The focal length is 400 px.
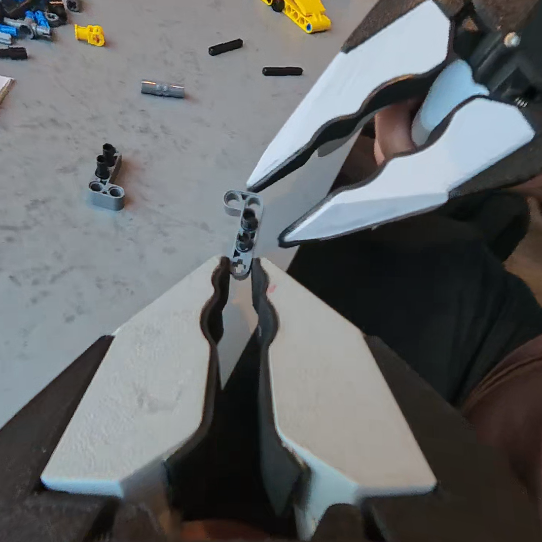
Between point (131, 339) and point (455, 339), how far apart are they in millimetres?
283

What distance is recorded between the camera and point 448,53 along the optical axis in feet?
0.550

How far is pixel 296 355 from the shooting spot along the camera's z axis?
0.089 m

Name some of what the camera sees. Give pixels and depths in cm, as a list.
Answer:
- grey connector (162, 90): 22.4 cm
- grey L-shaped beam (253, 203): 14.9 cm

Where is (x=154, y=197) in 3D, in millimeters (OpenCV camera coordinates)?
(-56, -34, 185)

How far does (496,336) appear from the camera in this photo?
13.02 inches

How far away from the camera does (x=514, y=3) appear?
16.7 cm

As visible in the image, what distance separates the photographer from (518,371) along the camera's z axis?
0.962 feet

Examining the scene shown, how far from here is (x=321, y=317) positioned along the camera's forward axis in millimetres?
102

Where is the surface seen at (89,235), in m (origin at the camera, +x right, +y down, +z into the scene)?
(-0.077, -0.014, 0.162)

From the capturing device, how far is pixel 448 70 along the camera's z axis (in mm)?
186

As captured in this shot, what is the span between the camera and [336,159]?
251mm

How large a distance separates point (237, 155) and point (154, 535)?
197 millimetres

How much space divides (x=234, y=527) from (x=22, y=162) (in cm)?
17.1

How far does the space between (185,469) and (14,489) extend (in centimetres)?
2.7
